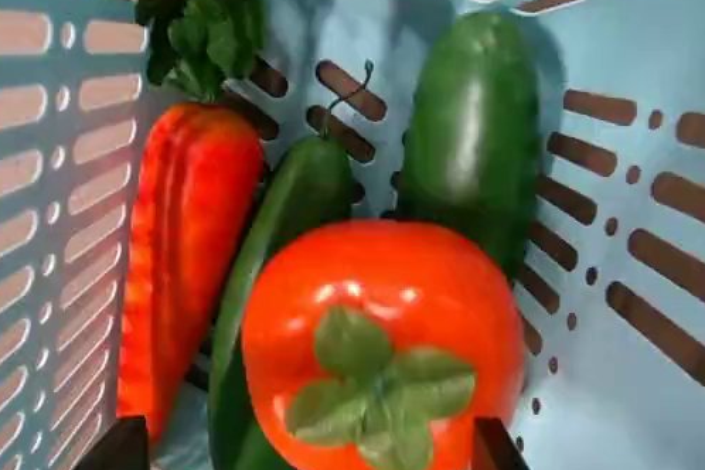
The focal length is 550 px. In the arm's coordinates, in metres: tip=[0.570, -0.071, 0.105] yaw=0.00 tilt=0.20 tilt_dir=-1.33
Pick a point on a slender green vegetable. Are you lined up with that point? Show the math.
Slender green vegetable: at (261, 456)
Where the gripper would land: (314, 406)
Error right in the image ≈ -0.021 m
Error up in the image ≈ -0.042 m
Image right, in the arm's axes = (cos(yaw), sin(yaw)) = (cos(0.00), sin(0.00)) = (1.000, 0.000)
Image up, in the arm's axes = (-sin(yaw), cos(yaw)) = (0.000, 1.000)
Move = error right · image right + error up · image up = -0.021 · (1.000, 0.000) + (-0.042) · (0.000, 1.000) = (-0.021, -0.042) m
Target = tip + move = (0.570, -0.071) + (-0.021, -0.042) = (0.549, -0.113) m
Distance to move = √((-0.021)² + (-0.042)²) = 0.047 m
Lined up (within 0.02 m)? 0.047 ≥ 0.02, so no
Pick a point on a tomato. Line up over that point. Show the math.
Tomato: at (463, 299)
Where the gripper would land: (314, 406)
Error right in the image ≈ 0.043 m
Error up in the image ≈ 0.032 m
Image right, in the arm's axes = (cos(yaw), sin(yaw)) = (cos(0.00), sin(0.00)) = (1.000, 0.000)
Image up, in the arm's axes = (-sin(yaw), cos(yaw)) = (0.000, 1.000)
Move = error right · image right + error up · image up = 0.043 · (1.000, 0.000) + 0.032 · (0.000, 1.000) = (0.043, 0.032) m
Target = tip + move = (0.570, -0.071) + (0.043, 0.032) = (0.613, -0.039) m
Distance to move = √(0.043² + 0.032²) = 0.054 m
Lined up before the move (within 0.02 m)? 0.054 ≥ 0.02, so no
